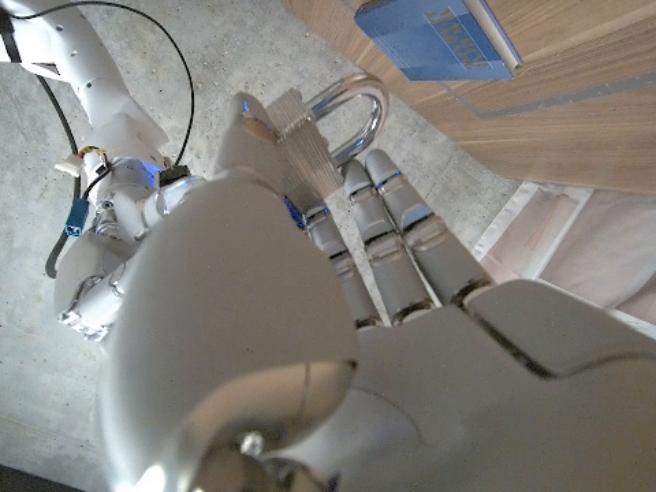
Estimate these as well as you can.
Prompt: Report the depth difference of pixel <10, 157> with respect to pixel <655, 104>.
Response: 40.9cm

Prompt: How far is pixel <48, 391> from me, looking through this camera?
Response: 94.9cm

Prompt: pixel <56, 130> vs pixel <2, 358>, which is further away
Response: pixel <2, 358>

Prompt: What's the camera's distance to pixel <424, 159>?
Response: 88.5cm

Prompt: How far is pixel <347, 217> from me, looking through this camera?
Response: 90.1cm

